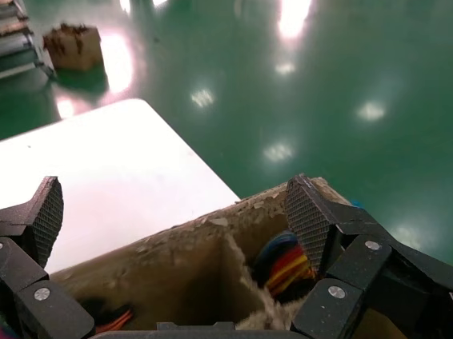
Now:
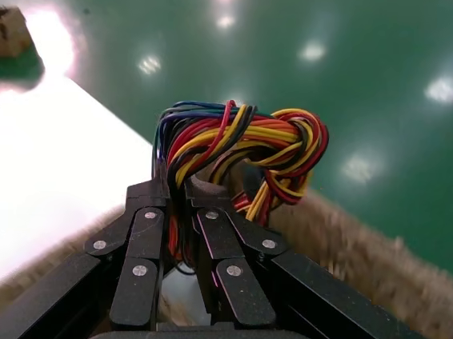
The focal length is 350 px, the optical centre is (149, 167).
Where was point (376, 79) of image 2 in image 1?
[435, 148]
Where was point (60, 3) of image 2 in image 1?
[131, 29]
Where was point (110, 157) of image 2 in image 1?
[173, 174]
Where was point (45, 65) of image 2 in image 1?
[109, 83]
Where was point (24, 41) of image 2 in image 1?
[95, 58]
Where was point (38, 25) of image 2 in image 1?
[110, 47]
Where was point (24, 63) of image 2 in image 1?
[91, 78]
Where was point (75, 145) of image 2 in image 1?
[142, 157]
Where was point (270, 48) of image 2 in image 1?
[329, 100]
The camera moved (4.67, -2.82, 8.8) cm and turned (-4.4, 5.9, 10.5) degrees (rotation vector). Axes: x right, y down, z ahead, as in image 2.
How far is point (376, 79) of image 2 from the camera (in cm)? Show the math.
Same point in image 1: (435, 148)
Lens distortion: small
With the camera's turn undone = (435, 148) rotated by (4.4, -5.9, -10.5) degrees = (373, 78)
Parallax in x = 373 - 376 = -3 px, too small to triangulate
Estimated depth ≈ 169.4 cm
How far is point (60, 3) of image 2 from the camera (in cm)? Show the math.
Same point in image 1: (131, 29)
Lens distortion: small
With the camera's turn undone = (131, 29) rotated by (4.4, -5.9, -10.5) degrees = (65, 4)
Parallax in x = 65 - 60 = 5 px, too small to triangulate
Estimated depth ≈ 324.3 cm
